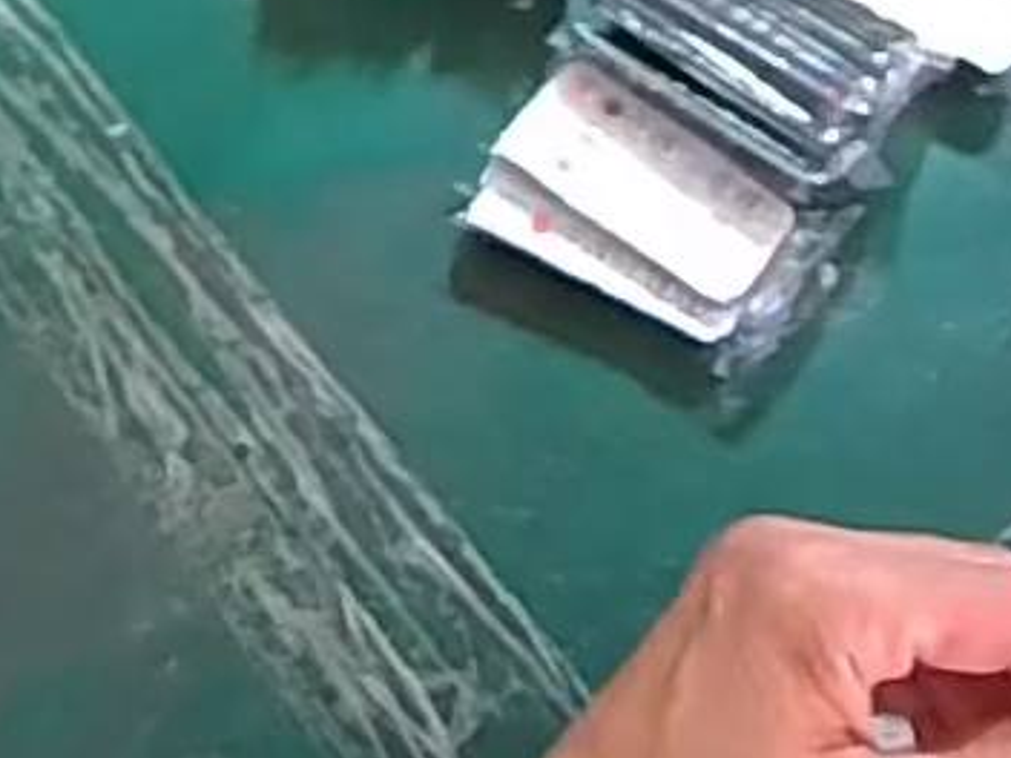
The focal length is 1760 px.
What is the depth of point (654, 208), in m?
0.507
